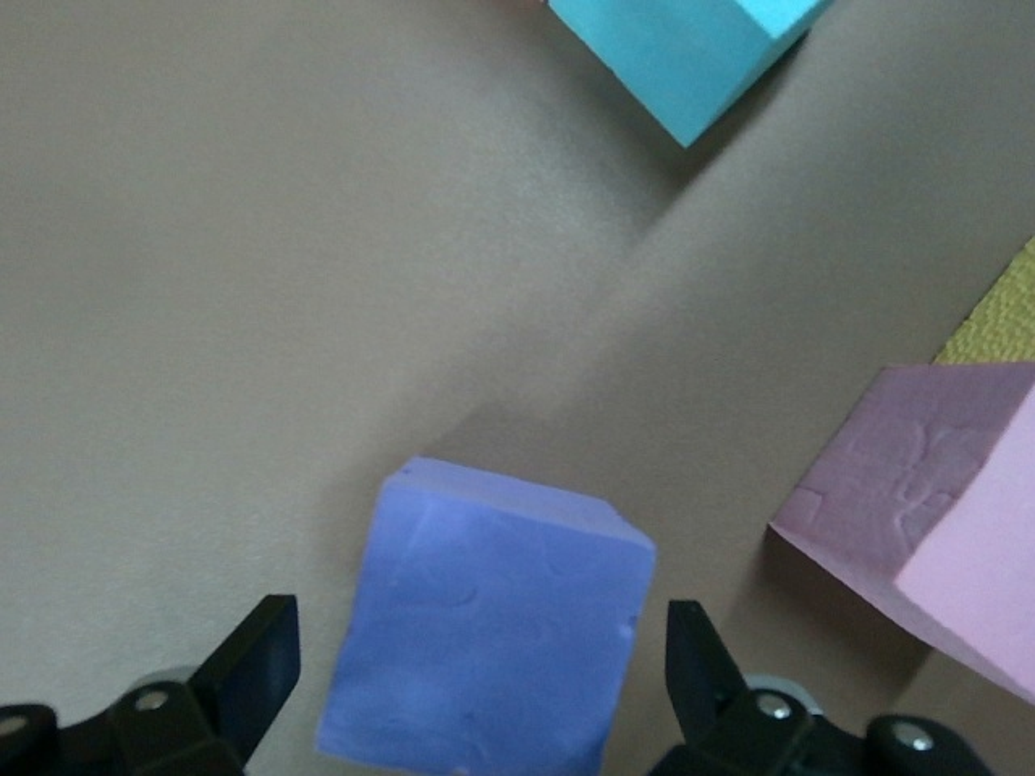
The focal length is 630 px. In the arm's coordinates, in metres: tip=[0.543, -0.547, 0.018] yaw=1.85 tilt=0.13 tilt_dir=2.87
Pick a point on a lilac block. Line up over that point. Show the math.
Lilac block: at (482, 658)
Where the gripper would land: (483, 631)
Offset right in the image ≈ 0.000 m
Offset up in the image ≈ 0.007 m (as if seen from straight overhead; perspective puts the point's pixel below the landing spot)
Image right, in the arm's axes = (cos(yaw), sin(yaw)) = (cos(1.85), sin(1.85)) = (-0.276, 0.961)
Image up, in the arm's axes = (-sin(yaw), cos(yaw)) = (-0.961, -0.276)
Move = offset right * image right + offset up * image up = 0.000 * (-0.276, 0.961) + 0.007 * (-0.961, -0.276) = (-0.007, -0.002) m
Goal = tip + move = (0.543, -0.547) + (-0.007, -0.002) = (0.536, -0.549) m
Length of the move = sqrt((-0.007)^2 + (-0.002)^2) = 0.007 m
Lined up already (within 0.02 m)? 0.007 < 0.02, so yes
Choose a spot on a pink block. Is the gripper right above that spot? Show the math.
Pink block: at (914, 508)
Where the gripper would land: (483, 631)
Offset right in the image ≈ 0.100 m
Offset up in the image ≈ 0.034 m
Image right, in the arm's axes = (cos(yaw), sin(yaw)) = (cos(1.85), sin(1.85)) = (-0.276, 0.961)
Image up, in the arm's axes = (-sin(yaw), cos(yaw)) = (-0.961, -0.276)
Move = offset right * image right + offset up * image up = 0.100 * (-0.276, 0.961) + 0.034 * (-0.961, -0.276) = (-0.060, 0.087) m
Goal = tip + move = (0.543, -0.547) + (-0.060, 0.087) = (0.483, -0.460) m
Length of the move = sqrt((-0.060)^2 + 0.087^2) = 0.106 m
Lined up (within 0.02 m)? 0.106 >= 0.02, so no
